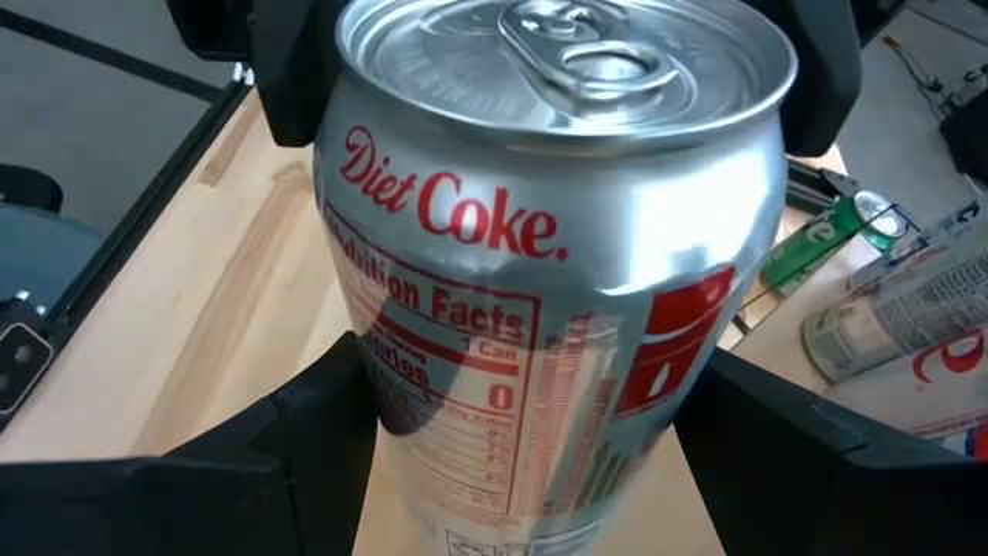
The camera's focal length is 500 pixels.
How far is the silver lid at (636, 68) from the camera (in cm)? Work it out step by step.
Actual size: about 5.1 cm
Endpoints: (352, 68), (795, 68)
Apparent size = 795 - 352 = 443 px
Depth = focal length * actual size / apparent size = 500 * 5.1 / 443 = 5.8 cm
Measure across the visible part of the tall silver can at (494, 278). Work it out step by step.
Actual size: about 5.3 cm
Endpoints: (340, 278), (752, 278)
Apparent size = 752 - 340 = 412 px
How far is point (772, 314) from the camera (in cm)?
31.5
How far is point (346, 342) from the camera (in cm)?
9.5
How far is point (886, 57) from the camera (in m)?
3.184
